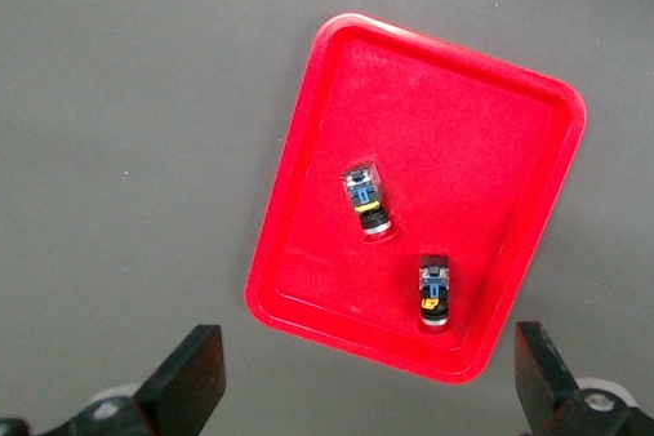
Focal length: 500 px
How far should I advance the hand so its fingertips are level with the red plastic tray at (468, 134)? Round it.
About 34 centimeters.
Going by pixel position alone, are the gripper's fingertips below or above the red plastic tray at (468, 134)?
Below.
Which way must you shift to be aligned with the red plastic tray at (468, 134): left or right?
Right.
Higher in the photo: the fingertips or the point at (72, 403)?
The fingertips.
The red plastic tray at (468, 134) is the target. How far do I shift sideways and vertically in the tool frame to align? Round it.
Right by 8 centimeters, then up by 6 centimeters.
